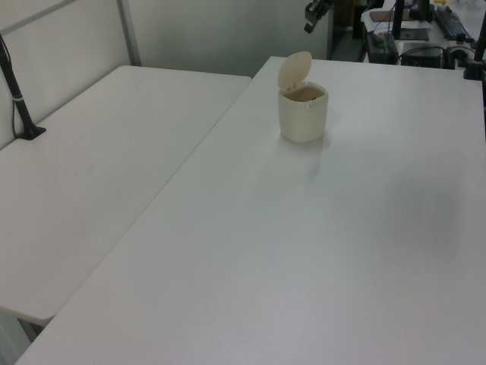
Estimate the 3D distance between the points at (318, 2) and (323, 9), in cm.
3.3
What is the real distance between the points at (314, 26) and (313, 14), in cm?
8.3
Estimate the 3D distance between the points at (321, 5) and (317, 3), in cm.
1.5
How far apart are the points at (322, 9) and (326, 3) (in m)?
0.019
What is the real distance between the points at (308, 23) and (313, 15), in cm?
7.3
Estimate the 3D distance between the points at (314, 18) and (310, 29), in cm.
6.3
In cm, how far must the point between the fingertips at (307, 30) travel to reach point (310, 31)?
1.3
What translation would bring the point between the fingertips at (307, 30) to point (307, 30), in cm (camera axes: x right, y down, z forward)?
-0.4, 0.5, -1.5
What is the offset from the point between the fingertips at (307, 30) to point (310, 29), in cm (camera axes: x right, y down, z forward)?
0.6, 0.3, -1.5
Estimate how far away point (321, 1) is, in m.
1.101
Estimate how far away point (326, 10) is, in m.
1.158
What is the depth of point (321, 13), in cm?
114.4
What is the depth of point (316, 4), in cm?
110.8
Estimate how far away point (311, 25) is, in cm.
118.5
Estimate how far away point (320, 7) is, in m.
1.127
